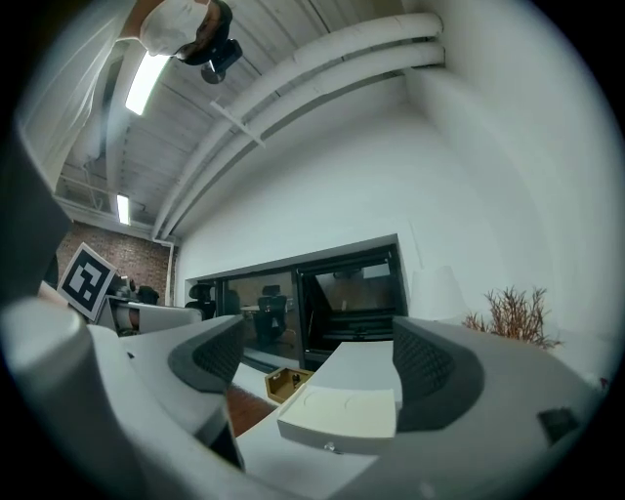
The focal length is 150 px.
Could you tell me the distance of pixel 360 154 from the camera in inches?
39.56

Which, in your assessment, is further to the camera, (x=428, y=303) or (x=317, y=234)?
(x=317, y=234)

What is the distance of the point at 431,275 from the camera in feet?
1.383

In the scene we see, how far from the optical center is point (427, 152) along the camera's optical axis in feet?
2.479

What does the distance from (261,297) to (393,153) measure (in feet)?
6.336

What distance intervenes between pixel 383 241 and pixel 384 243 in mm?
46

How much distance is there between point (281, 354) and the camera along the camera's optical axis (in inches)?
54.95

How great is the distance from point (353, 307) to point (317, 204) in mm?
1002

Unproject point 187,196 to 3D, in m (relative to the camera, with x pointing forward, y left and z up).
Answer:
(1.590, 1.764, 0.666)

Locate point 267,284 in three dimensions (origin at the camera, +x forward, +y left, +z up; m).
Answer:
(1.634, 0.558, -0.463)

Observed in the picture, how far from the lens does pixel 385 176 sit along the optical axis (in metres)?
0.882

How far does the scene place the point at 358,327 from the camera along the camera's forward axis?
54.95 inches

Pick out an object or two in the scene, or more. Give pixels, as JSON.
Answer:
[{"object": "box", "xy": [342, 410]}]

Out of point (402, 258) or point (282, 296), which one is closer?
point (402, 258)

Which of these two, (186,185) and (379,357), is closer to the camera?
(379,357)

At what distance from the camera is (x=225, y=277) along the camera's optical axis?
2.051m

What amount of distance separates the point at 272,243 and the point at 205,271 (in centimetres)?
142.9

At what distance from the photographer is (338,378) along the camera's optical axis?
42.2 centimetres
